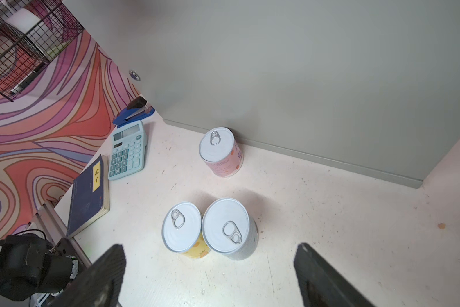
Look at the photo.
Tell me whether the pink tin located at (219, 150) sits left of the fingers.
No.
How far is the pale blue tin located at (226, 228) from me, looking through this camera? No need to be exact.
0.29 m.
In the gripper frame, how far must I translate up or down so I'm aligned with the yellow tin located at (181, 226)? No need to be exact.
0.17 m down.
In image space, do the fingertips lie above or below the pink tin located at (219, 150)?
Below.
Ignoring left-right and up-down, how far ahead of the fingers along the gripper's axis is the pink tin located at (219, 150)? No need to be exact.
0.26 m.
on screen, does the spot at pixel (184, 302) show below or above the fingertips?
Below.
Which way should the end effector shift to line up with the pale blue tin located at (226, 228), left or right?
Right.
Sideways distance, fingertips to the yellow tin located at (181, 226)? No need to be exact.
0.04 m to the left.
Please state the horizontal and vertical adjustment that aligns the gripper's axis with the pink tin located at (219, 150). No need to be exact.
0.02 m to the right and 0.09 m down.
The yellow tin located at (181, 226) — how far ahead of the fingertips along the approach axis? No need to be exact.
0.17 m.
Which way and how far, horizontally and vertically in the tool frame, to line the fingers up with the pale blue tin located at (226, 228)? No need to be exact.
0.03 m to the right and 0.15 m down.
